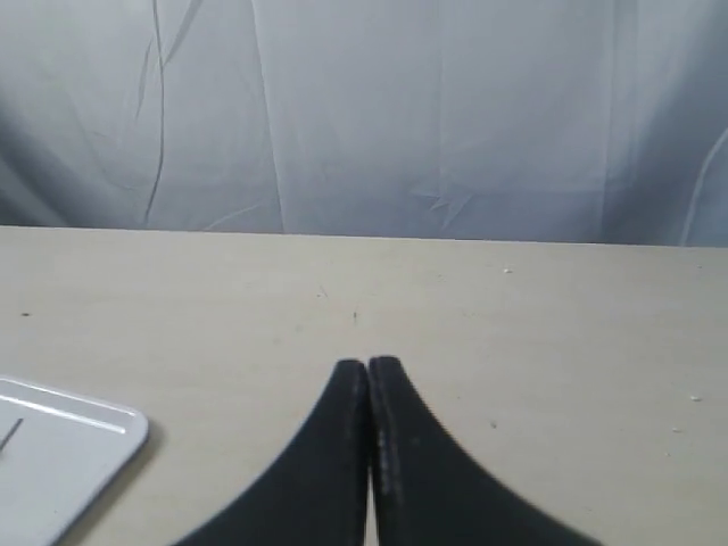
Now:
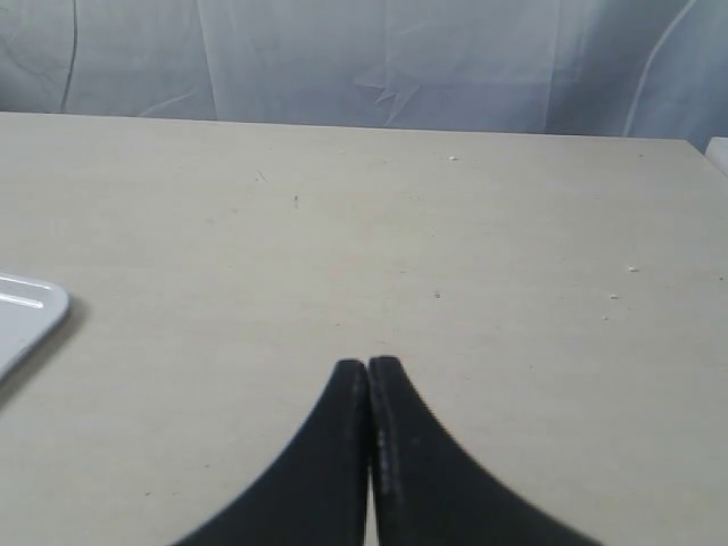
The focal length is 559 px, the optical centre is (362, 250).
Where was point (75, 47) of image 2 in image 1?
[160, 166]
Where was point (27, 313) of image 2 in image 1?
[112, 438]
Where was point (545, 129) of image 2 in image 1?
[599, 238]
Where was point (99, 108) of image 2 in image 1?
[178, 218]
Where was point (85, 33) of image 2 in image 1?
[170, 154]
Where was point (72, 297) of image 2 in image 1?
[151, 422]
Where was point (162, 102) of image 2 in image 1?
[233, 212]
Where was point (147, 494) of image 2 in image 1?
out of view
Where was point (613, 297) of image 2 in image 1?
[675, 432]
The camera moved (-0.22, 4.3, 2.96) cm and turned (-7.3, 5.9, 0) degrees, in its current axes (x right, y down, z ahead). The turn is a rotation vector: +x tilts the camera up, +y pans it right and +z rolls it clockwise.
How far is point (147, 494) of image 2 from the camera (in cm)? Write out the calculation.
In image 1: out of view, so can't triangulate
Depth ≈ 28.5 cm
